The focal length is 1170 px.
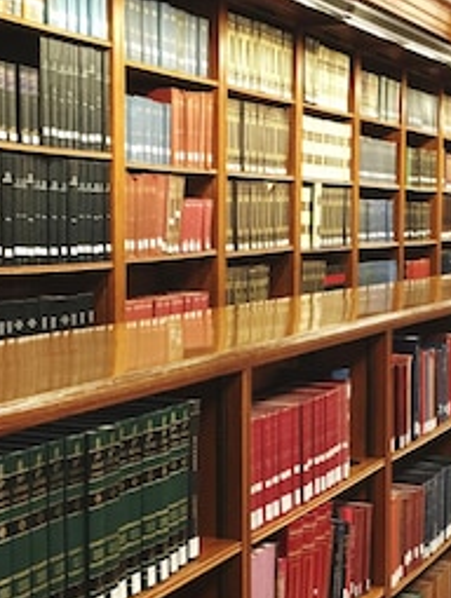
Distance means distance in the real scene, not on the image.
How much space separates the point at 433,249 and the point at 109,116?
4044 mm

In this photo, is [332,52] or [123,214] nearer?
[123,214]

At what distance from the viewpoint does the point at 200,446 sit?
2.16 m

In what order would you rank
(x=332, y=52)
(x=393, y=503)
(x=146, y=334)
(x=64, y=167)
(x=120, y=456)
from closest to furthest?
(x=120, y=456), (x=146, y=334), (x=393, y=503), (x=64, y=167), (x=332, y=52)

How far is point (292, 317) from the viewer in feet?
9.05

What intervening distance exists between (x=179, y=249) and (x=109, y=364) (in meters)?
3.00

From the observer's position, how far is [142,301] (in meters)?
4.65

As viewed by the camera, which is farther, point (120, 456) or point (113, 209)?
point (113, 209)

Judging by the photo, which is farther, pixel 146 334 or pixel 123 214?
pixel 123 214

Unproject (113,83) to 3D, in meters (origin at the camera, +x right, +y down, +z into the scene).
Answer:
(-0.40, -0.79, 4.31)

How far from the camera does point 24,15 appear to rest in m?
3.91

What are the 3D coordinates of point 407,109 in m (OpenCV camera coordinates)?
(1.17, -1.22, 7.48)

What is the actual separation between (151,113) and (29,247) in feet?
3.11

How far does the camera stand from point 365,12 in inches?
222

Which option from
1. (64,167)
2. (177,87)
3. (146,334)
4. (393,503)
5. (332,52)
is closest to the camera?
(146,334)

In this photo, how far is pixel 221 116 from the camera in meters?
5.12

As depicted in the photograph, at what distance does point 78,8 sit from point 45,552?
2863 millimetres

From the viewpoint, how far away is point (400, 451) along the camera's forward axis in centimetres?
305

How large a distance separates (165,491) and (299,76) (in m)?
4.17

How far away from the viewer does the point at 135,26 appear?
14.9 ft

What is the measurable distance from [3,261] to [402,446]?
151cm

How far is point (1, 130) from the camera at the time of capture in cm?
382

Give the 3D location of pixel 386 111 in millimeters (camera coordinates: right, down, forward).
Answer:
(983, -1146, 7112)
